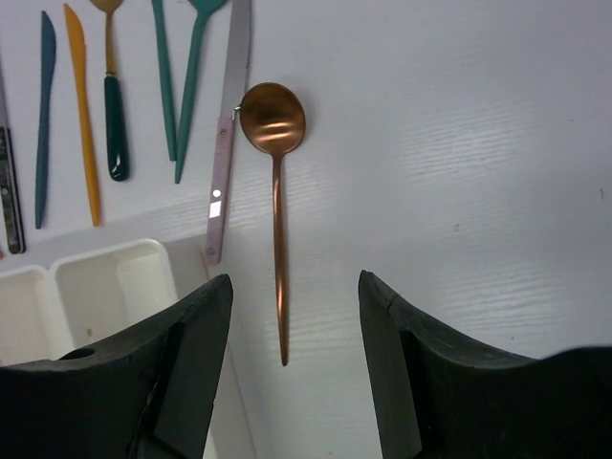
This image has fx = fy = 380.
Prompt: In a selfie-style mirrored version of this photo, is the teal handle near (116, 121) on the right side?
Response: Yes

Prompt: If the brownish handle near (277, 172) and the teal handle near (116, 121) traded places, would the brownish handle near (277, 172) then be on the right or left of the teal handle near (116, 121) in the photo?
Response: Left

